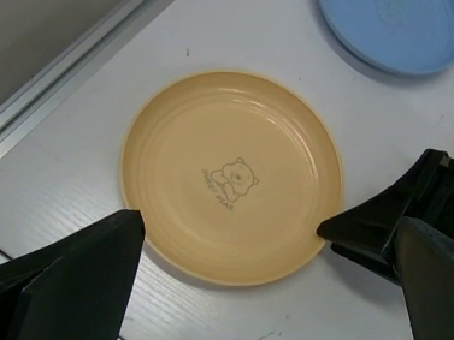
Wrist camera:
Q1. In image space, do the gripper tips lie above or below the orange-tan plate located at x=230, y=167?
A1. Below

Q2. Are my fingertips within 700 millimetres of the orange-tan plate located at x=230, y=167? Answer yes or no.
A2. Yes

